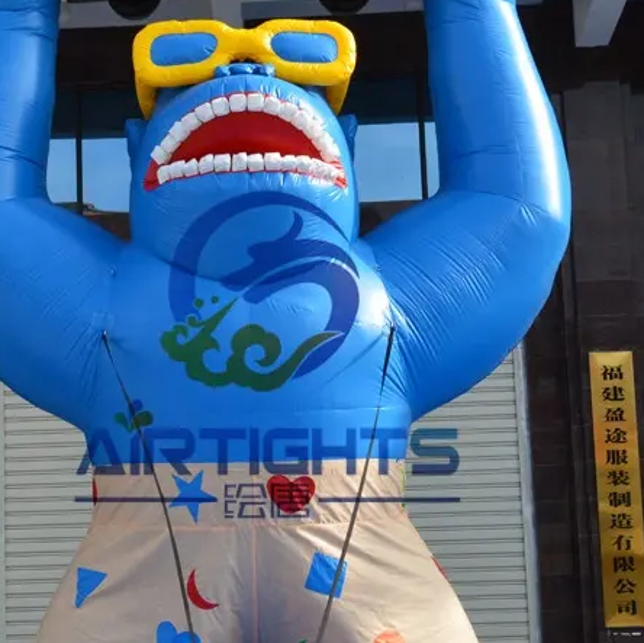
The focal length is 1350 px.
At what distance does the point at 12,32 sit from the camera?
4.69 meters

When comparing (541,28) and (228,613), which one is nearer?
(228,613)

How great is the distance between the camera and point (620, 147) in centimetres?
879

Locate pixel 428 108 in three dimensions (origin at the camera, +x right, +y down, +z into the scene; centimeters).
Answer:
(70, -140, 899)

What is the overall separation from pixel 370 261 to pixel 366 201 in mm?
4346

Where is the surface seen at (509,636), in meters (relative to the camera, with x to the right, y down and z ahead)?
(1.18, 1.98, 8.48)

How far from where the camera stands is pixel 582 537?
842 cm

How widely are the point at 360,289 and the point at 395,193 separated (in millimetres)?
4563

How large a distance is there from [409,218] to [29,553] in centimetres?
468

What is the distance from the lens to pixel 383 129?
9.03m

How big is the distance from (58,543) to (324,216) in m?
4.74

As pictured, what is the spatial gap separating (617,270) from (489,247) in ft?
14.0

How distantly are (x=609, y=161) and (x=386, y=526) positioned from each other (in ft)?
16.4

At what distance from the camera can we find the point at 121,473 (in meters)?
4.34

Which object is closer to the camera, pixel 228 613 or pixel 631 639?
pixel 228 613

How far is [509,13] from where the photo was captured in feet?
16.1

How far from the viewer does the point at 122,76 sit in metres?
8.92

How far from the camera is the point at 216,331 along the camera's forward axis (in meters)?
4.26

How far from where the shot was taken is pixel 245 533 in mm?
4166

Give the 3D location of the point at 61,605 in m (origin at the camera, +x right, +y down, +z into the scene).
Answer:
(-0.83, 0.91, 4.26)

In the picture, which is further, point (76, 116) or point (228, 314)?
point (76, 116)
